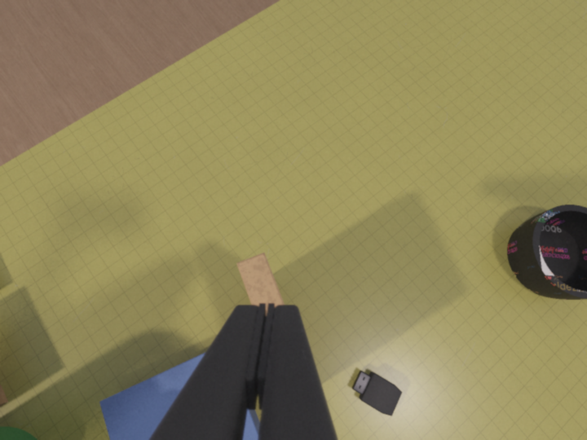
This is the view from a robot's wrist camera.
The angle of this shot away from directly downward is 16°.
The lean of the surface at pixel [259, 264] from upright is 90°.
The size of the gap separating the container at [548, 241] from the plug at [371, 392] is 120 mm.
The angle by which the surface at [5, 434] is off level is 88°.
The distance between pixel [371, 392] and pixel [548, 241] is 176 mm.
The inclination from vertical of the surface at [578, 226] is 4°.
